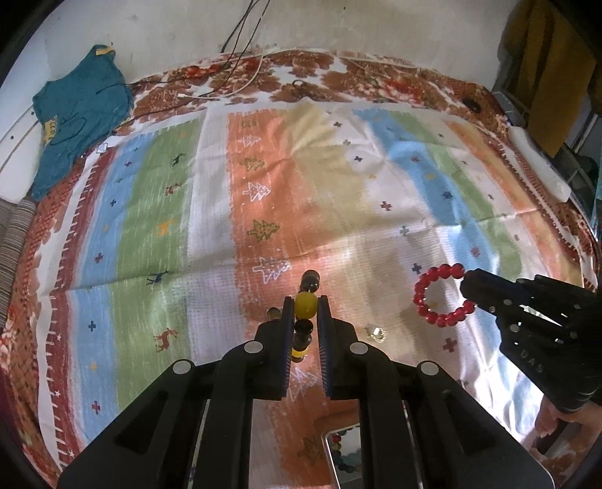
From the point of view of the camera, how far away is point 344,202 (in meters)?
0.335

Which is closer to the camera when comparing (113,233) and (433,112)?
(113,233)

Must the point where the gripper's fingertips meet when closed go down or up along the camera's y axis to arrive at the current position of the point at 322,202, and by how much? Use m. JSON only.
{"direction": "up", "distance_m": 0.101}

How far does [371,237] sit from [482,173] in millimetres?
446

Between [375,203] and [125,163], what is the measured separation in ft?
1.655

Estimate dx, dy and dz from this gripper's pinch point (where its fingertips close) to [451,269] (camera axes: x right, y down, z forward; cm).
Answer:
(12.4, -1.7, 3.7)

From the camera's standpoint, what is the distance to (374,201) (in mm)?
342

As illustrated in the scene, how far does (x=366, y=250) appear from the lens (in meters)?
0.296

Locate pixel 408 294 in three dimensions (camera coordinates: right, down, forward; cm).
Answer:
(13.3, 5.9, 27.2)

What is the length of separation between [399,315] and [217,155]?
0.384 m

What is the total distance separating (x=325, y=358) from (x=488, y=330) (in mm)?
322

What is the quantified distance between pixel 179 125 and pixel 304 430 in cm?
60.5

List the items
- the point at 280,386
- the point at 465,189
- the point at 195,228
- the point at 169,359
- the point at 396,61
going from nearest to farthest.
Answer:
the point at 280,386
the point at 169,359
the point at 195,228
the point at 465,189
the point at 396,61

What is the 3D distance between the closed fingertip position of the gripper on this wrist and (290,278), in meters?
0.138

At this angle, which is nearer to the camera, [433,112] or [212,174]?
[212,174]

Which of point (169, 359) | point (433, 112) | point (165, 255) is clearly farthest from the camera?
point (433, 112)

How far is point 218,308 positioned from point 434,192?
39.7 cm

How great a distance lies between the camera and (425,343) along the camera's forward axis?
0.237m

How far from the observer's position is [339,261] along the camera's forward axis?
0.939 ft

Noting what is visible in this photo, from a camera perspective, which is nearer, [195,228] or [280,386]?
[280,386]

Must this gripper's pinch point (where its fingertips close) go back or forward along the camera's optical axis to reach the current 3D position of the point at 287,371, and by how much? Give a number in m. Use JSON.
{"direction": "back", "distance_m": 0.060}

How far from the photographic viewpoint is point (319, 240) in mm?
292

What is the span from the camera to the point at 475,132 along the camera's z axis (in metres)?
0.575

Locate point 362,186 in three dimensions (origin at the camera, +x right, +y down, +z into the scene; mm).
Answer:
(91, -99, 354)

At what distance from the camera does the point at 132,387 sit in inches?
6.85

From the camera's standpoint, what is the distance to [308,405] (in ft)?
0.650

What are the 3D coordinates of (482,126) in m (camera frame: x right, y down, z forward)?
(0.709, -0.488, 0.622)
